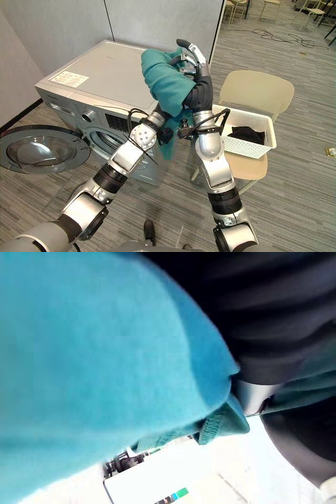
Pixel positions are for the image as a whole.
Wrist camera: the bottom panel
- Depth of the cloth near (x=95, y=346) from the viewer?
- 4.2 cm
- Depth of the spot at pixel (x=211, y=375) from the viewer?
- 6.2 cm
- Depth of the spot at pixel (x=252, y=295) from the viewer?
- 5.1 cm
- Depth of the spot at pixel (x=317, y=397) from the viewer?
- 9.9 cm
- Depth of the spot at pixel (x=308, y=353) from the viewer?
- 6.1 cm
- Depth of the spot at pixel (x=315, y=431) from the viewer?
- 11.2 cm
